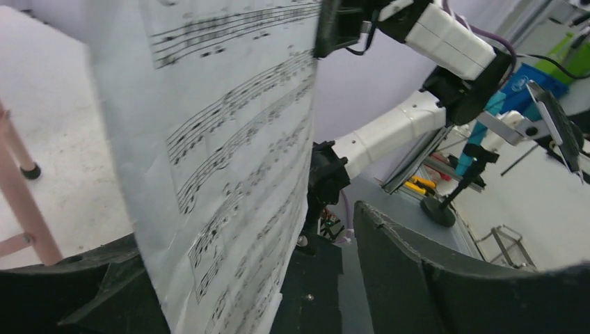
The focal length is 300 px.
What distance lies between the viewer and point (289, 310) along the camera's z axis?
0.426 m

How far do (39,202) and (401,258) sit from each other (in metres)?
0.463

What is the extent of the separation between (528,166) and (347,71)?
8.253 feet

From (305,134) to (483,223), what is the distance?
2908 mm

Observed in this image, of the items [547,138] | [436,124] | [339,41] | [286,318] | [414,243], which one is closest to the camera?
[414,243]

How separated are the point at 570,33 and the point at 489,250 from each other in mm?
2141

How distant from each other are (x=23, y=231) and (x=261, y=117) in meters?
0.206

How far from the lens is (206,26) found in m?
0.081

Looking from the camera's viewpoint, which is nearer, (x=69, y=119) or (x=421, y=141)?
(x=69, y=119)

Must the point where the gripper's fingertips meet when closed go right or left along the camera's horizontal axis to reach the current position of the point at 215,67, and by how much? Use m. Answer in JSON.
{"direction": "left", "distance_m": 0.018}

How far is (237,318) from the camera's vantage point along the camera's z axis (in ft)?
0.519

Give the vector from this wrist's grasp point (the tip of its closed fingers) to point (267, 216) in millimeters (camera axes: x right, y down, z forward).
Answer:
(-9, 9, 18)

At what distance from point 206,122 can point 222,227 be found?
4.7cm

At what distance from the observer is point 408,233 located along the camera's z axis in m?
0.098

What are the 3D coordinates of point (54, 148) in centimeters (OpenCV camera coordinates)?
(-36.2, -3.4, 45.1)

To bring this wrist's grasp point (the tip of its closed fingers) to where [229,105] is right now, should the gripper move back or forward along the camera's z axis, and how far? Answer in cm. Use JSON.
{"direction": "back", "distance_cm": 4.6}

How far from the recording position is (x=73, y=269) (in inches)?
2.37

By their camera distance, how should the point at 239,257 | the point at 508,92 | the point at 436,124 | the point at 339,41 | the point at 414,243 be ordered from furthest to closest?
the point at 508,92 → the point at 436,124 → the point at 339,41 → the point at 239,257 → the point at 414,243

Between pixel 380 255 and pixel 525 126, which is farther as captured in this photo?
pixel 525 126

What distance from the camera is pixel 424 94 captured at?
0.506m

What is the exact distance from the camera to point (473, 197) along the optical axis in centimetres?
287.2

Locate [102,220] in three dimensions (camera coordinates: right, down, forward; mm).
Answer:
(-256, 67, 401)

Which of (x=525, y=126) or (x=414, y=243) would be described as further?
(x=525, y=126)

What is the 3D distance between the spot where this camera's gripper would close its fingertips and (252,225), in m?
0.019

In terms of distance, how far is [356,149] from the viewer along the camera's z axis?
50.5 centimetres

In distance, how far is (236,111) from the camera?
110 mm

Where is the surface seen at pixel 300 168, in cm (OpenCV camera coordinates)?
(0.5, -0.1, 21.4)
